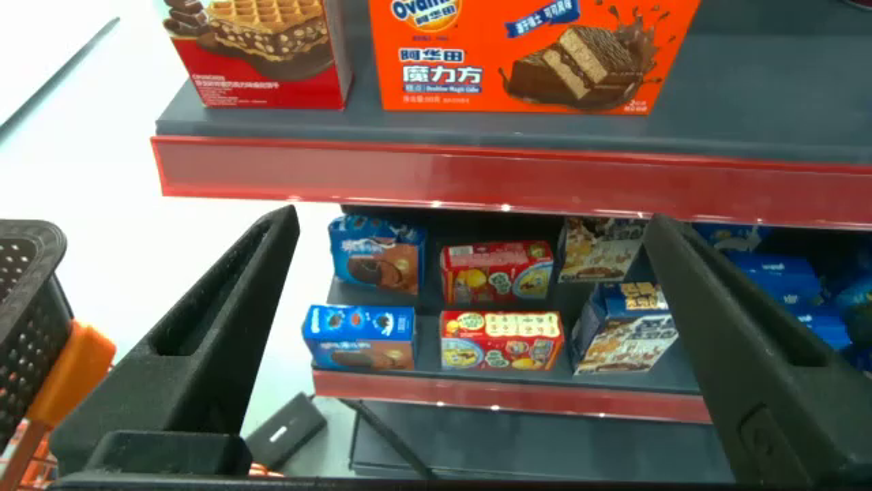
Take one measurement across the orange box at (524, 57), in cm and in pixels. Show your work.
Physical size ≈ 17.2 cm
Opposite edges: (376, 57), (675, 57)
Size in the image = 675 − 376 = 299 px
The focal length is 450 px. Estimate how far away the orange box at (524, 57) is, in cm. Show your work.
Distance = focal length × physical size / size in the image = 450 × 17.2 / 299 = 25.9 cm
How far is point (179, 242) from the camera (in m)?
1.39
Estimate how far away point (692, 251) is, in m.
0.11
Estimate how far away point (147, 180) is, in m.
1.53
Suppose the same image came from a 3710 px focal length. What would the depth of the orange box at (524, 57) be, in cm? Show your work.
Distance = focal length × physical size / size in the image = 3710 × 17.2 / 299 = 213.4 cm
